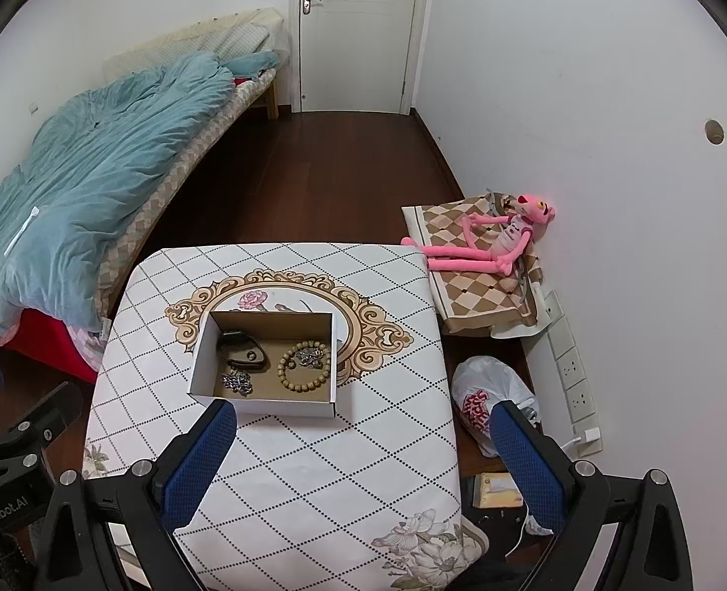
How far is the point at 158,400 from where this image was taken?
0.364m

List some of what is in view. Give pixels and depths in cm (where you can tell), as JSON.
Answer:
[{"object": "bracelet ring", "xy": [309, 358]}, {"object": "white diamond-patterned table", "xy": [339, 474], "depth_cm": 33.4}, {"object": "pink plush toy", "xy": [493, 236]}, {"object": "open cardboard box", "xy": [201, 358], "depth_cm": 35.0}, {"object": "black band", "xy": [243, 356]}, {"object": "plastic bag", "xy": [488, 405]}]

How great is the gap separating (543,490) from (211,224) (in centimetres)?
145.8

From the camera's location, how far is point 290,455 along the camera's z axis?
344 mm

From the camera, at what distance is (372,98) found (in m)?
2.072

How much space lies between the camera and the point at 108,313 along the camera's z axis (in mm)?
532

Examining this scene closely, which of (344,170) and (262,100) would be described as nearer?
(344,170)

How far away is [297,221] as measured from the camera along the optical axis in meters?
1.291

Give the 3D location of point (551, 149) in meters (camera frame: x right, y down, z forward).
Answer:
(0.526, -0.420, 0.673)

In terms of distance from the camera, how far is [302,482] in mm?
325

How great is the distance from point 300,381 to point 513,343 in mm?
769

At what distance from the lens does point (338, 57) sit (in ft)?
5.765

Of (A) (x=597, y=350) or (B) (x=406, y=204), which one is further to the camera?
(B) (x=406, y=204)

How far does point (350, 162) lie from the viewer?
5.353ft

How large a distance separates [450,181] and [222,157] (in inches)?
54.08

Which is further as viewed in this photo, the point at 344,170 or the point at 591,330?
the point at 344,170

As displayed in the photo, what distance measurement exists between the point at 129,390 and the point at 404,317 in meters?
0.465

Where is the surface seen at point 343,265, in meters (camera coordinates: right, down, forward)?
(-0.035, -0.053, 0.540)
